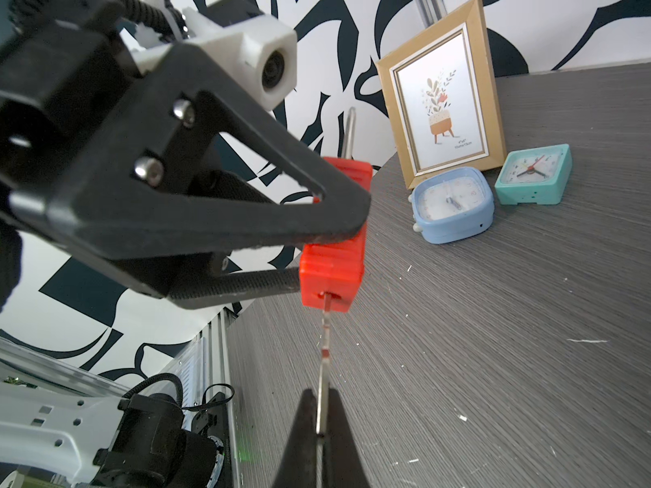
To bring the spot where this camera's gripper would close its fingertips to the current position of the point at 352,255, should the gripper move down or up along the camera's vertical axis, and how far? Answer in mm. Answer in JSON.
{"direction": "up", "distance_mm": 48}

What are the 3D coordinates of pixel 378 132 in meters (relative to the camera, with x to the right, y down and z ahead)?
(0.120, -0.239, 0.633)

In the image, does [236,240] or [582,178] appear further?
[582,178]

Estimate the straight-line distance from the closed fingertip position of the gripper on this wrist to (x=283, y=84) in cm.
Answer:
15.2

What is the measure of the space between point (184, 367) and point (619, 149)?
0.758m

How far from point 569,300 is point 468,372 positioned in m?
0.107

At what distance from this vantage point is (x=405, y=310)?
344 millimetres

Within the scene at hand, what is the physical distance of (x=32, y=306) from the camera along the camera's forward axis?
494 millimetres

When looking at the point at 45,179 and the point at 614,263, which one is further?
the point at 614,263

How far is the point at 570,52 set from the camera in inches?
17.42

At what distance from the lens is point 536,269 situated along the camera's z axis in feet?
0.925

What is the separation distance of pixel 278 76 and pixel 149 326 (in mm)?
623

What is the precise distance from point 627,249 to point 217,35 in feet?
1.152

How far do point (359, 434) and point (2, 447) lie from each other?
1.095 feet

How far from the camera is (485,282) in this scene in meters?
0.305

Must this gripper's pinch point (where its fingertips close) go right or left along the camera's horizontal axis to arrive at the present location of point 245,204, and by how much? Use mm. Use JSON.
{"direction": "left", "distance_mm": 20}

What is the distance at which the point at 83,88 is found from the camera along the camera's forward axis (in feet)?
0.228

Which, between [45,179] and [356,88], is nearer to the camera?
[45,179]

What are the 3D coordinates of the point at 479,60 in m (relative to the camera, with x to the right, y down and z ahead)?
(0.195, -0.218, 0.353)

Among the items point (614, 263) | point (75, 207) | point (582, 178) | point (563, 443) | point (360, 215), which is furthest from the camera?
point (582, 178)

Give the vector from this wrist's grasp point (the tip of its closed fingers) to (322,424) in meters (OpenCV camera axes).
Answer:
(0.002, -0.005, -0.019)

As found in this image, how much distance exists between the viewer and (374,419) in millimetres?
289

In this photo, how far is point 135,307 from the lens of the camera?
56.4 centimetres

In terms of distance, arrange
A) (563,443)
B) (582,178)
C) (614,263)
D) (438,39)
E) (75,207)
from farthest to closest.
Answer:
(438,39)
(582,178)
(614,263)
(563,443)
(75,207)

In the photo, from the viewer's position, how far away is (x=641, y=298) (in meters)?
0.222

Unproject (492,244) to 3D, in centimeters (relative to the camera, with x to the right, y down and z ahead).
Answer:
(19.8, 0.1, 32.8)

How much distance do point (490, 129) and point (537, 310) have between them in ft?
0.759
